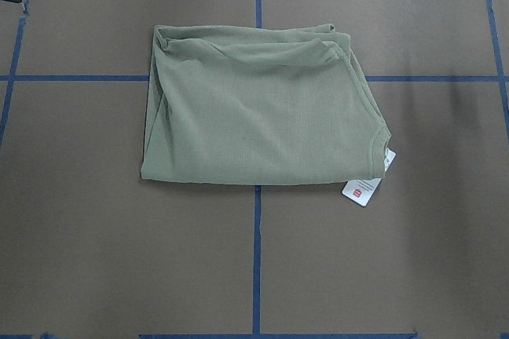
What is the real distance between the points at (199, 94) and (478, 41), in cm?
48.0
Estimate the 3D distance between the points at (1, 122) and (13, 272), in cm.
23.7
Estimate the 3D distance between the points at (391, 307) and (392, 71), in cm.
37.5
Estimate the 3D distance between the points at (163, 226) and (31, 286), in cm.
20.2
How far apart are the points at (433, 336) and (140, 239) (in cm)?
43.9
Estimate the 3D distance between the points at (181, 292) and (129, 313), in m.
0.07
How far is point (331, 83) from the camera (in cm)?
88.3
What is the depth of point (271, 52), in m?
0.87
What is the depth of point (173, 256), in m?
0.80
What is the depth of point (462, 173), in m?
0.85
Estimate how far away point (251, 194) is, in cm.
82.7
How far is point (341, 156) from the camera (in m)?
0.82
